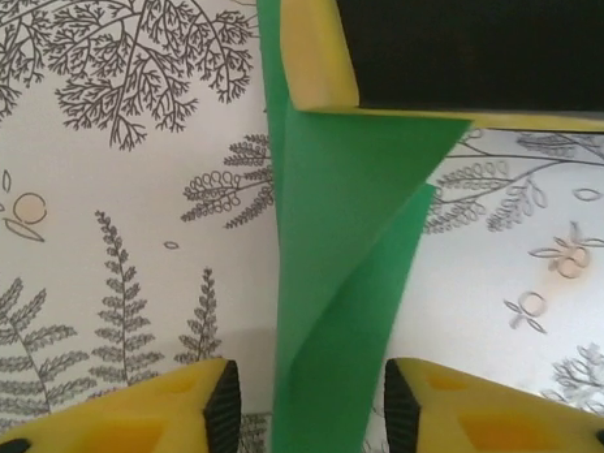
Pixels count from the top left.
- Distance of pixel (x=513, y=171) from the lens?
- about 12.4 centimetres
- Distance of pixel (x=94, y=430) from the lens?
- about 7.0 centimetres
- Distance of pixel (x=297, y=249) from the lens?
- about 10.3 centimetres
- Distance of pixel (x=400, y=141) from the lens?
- about 8.6 centimetres
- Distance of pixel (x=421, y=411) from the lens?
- about 7.0 centimetres
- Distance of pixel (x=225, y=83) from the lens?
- about 12.1 centimetres
